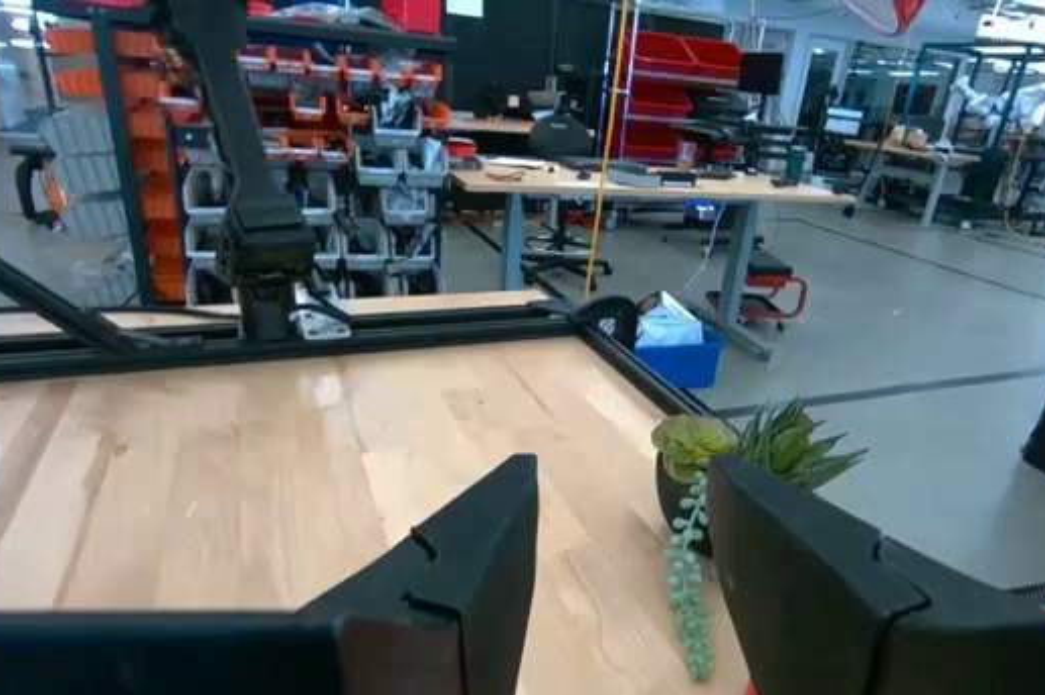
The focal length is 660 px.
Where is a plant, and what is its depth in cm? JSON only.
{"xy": [686, 568], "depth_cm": 42.1}
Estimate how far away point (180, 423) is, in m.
0.563
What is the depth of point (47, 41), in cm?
218.5
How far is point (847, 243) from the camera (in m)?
5.105
